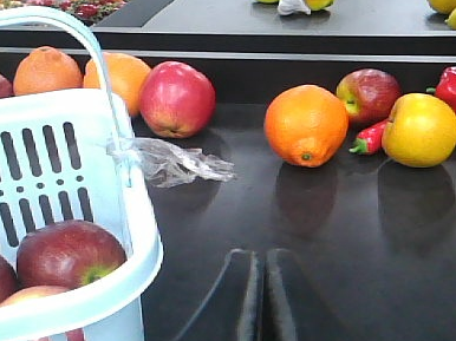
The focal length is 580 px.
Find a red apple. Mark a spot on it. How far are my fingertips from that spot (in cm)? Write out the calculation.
Where the fingertips would meet: at (262, 294), depth ≈ 12.0 cm
Red apple: at (370, 90), depth ≈ 72.0 cm
Ahead = object depth − fingertip depth = 72.0 − 12.0 = 60.0 cm
Right of the fingertips ≈ 13.3 cm
Down from the fingertips ≈ -10.2 cm
Distance = √(ahead² + right² + down²) = √(60.0² + 13.3² + (-10.2)²) = 62.3 cm
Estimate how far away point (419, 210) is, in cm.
59.1
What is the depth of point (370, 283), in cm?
50.0
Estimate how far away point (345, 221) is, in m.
0.58
